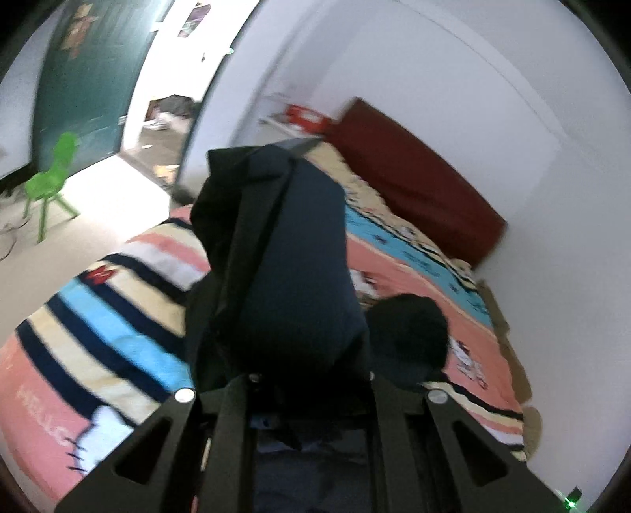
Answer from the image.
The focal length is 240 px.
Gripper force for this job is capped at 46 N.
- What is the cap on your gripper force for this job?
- My gripper force is capped at 46 N.
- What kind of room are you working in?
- I'm in a bedroom with pale walls and a light-coloured floor.
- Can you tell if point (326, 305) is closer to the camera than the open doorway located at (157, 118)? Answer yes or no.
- Yes
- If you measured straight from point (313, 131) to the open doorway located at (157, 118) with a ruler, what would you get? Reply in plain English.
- The distance is about 6.0ft.
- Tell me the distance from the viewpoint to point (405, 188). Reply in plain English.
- Point (405, 188) sits about 4.8ft away.
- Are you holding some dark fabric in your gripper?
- Yes, a dark piece of fabric is bunched up at my gripper.
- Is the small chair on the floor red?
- No, it's green.
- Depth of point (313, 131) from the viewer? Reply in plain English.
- I'd estimate 4.3ft.
